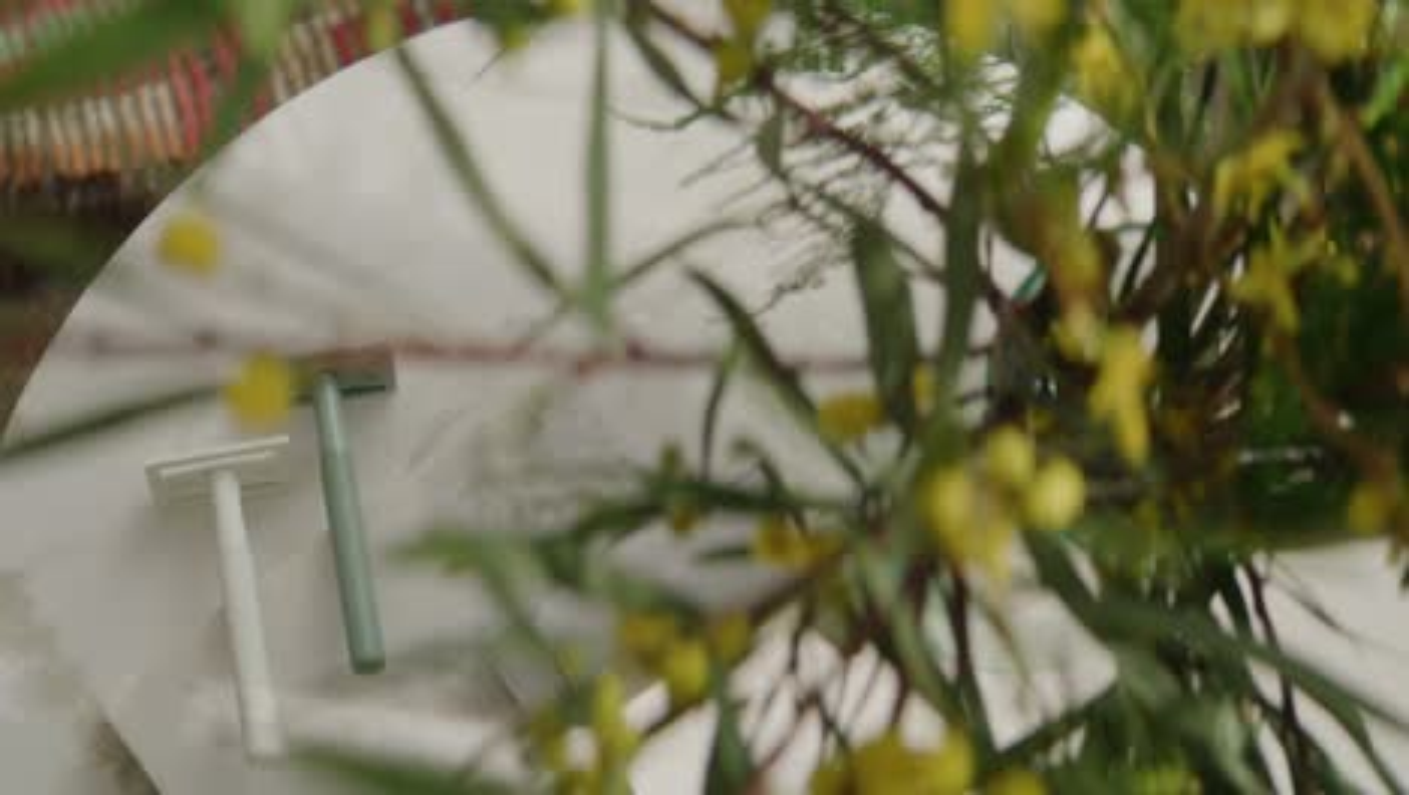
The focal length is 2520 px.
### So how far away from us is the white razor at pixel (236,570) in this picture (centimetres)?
The white razor at pixel (236,570) appears at a camera distance of 83.6 centimetres.

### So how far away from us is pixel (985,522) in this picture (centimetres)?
Pixel (985,522) appears at a camera distance of 44.5 centimetres.

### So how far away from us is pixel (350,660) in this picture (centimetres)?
Pixel (350,660) appears at a camera distance of 83.3 centimetres.

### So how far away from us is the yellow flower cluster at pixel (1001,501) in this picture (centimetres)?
The yellow flower cluster at pixel (1001,501) appears at a camera distance of 45.3 centimetres.

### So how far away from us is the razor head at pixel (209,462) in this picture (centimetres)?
The razor head at pixel (209,462) appears at a camera distance of 84.1 centimetres.

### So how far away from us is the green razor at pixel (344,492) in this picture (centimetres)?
The green razor at pixel (344,492) appears at a camera distance of 82.7 centimetres.

